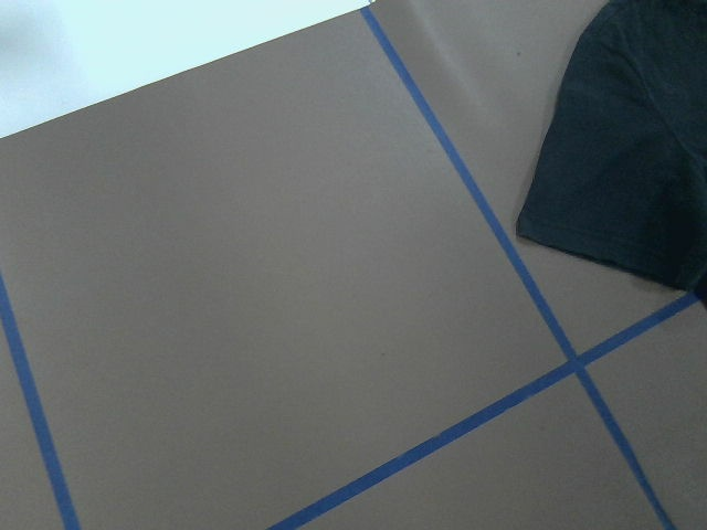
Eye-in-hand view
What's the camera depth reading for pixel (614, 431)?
I'd say 16.7 inches.
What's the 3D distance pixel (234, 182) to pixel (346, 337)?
About 6.7 inches apart.
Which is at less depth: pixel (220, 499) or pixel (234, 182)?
Pixel (220, 499) is the nearer one.
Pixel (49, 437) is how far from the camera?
Approximately 15.2 inches.
